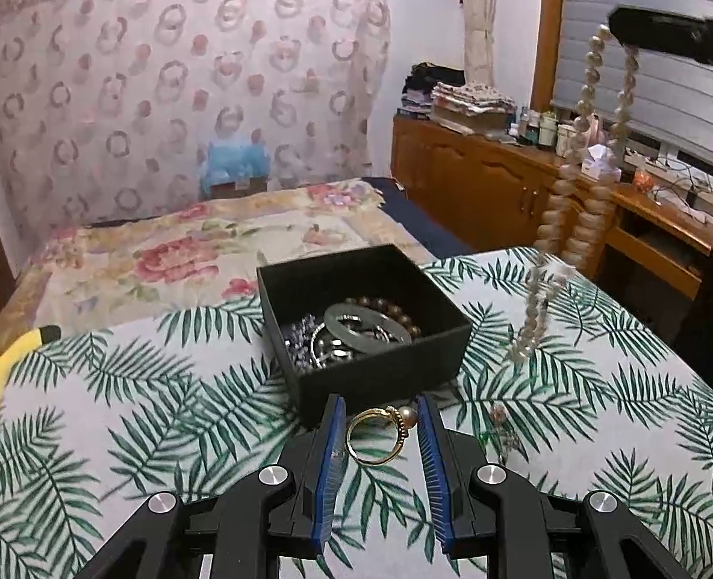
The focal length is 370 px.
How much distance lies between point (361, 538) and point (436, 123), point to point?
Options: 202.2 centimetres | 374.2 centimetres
202.2 centimetres
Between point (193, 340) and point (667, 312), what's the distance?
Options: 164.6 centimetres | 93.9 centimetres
164.6 centimetres
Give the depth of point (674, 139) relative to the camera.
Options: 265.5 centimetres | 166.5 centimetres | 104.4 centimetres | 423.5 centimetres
104.4 centimetres
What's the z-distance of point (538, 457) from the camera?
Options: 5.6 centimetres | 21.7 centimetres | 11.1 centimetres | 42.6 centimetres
21.7 centimetres
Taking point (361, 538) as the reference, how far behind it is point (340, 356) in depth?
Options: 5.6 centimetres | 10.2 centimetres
10.2 centimetres
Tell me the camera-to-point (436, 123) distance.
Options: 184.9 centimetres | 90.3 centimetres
184.9 centimetres
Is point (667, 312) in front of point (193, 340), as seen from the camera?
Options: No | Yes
No
